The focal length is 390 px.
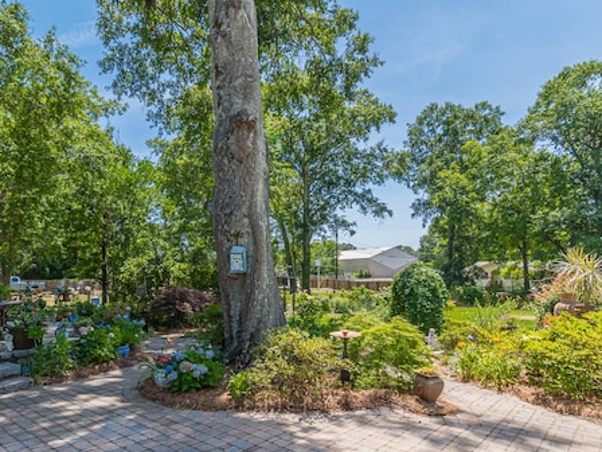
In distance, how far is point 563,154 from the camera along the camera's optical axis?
1794 cm

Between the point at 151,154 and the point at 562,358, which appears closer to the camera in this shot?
the point at 562,358

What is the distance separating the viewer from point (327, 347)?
4.87 meters

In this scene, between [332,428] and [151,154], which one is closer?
[332,428]

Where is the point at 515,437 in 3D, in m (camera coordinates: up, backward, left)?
(-2.10, -3.97, -2.10)

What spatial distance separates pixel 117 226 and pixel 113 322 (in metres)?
6.10

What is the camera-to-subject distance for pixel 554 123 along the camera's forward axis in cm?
1750

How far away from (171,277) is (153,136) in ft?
25.7

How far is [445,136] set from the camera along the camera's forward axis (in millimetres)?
26439

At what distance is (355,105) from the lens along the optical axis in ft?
63.0

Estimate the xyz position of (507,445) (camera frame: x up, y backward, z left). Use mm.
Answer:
(-2062, -3758, -1914)

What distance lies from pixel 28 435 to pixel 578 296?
1000 cm

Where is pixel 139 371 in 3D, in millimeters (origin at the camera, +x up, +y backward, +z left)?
(-2346, -5997, 2617)

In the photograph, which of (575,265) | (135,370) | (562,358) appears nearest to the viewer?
(562,358)

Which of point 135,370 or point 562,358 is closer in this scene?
point 562,358

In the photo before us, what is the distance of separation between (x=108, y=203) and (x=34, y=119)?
3.77 meters

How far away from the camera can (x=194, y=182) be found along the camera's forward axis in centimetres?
1337

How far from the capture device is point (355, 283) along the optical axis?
32.6 m

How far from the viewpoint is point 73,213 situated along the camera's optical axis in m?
12.1

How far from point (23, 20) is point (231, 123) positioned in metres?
6.55

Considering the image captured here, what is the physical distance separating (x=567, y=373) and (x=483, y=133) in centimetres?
2339

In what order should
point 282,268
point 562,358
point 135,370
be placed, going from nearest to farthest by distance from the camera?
point 562,358 < point 135,370 < point 282,268

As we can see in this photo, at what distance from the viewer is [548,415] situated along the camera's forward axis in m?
4.81
